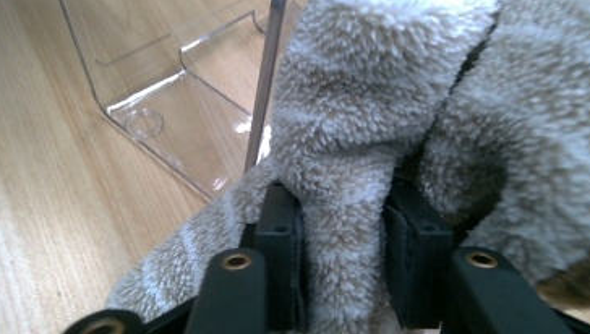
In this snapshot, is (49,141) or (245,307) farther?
(49,141)

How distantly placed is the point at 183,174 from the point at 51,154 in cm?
5.0

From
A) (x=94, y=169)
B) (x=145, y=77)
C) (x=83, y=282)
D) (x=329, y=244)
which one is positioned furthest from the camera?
(x=145, y=77)

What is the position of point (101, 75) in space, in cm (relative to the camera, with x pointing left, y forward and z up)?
(8.9, 16.7, 4.2)

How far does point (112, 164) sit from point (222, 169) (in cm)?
4.3

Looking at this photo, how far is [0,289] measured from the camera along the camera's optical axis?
0.111 metres

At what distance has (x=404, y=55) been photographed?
0.059 metres

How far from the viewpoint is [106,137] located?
0.149m

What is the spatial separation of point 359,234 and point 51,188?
12.0cm

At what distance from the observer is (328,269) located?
0.072 m

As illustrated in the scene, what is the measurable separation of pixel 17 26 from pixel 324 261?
0.191 metres

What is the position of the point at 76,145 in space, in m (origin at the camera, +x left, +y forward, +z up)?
(0.087, 0.144, 0.009)

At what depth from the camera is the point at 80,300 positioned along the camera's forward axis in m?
0.114

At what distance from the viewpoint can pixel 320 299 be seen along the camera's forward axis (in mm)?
71

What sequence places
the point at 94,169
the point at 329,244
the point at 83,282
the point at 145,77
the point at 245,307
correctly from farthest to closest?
1. the point at 145,77
2. the point at 94,169
3. the point at 83,282
4. the point at 329,244
5. the point at 245,307

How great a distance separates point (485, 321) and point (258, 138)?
130 millimetres

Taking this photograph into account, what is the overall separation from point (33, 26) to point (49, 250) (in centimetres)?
11.8

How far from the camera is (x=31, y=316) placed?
4.28 inches

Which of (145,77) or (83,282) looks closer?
(83,282)

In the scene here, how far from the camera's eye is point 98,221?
0.423ft

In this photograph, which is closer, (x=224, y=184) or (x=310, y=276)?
(x=310, y=276)

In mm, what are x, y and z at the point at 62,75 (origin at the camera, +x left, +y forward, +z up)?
(104, 163, 41)

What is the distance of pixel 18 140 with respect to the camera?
141 mm
